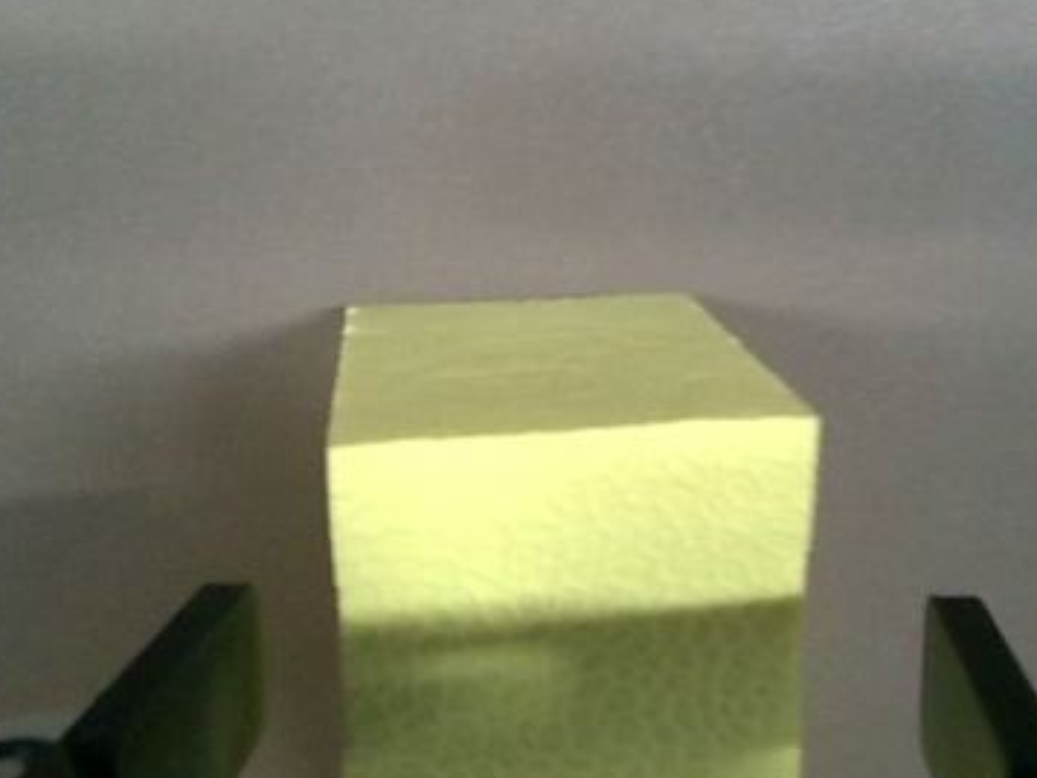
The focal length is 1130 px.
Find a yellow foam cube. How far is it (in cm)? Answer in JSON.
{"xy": [570, 596], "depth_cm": 13.3}
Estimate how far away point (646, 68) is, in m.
0.191
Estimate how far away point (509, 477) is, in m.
0.129
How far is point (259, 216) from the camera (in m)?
0.181
